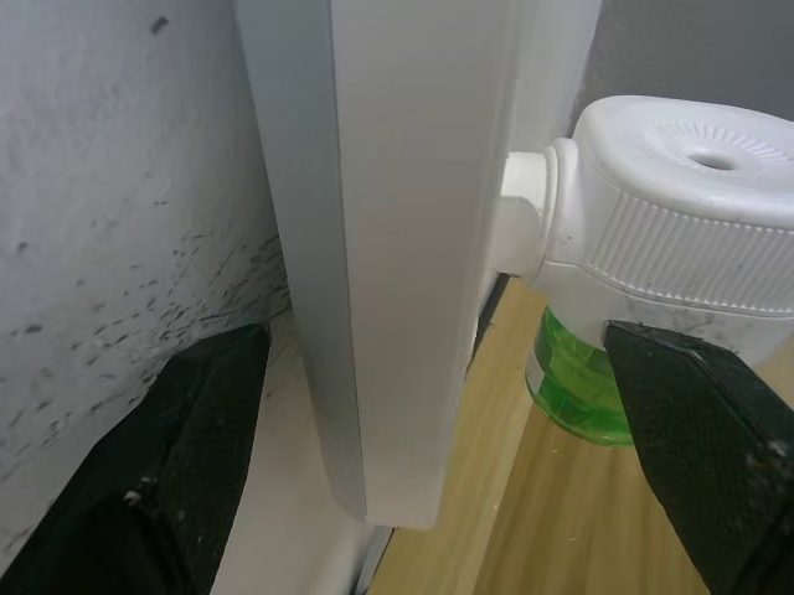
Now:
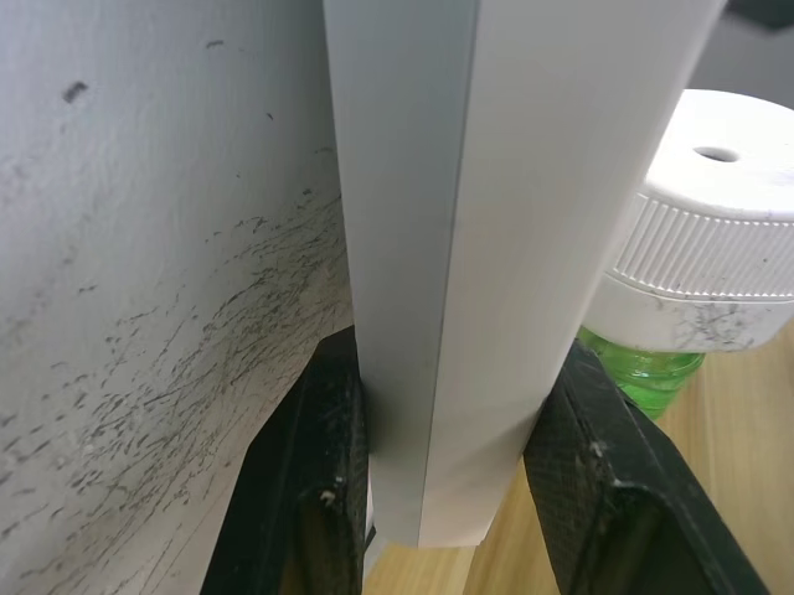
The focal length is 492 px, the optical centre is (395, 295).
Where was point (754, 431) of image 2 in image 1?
hidden
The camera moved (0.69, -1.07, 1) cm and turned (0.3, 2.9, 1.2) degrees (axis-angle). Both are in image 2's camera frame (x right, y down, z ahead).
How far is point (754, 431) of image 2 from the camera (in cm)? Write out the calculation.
Match in image 1: hidden, so can't triangulate
Depth ≈ 35.7 cm
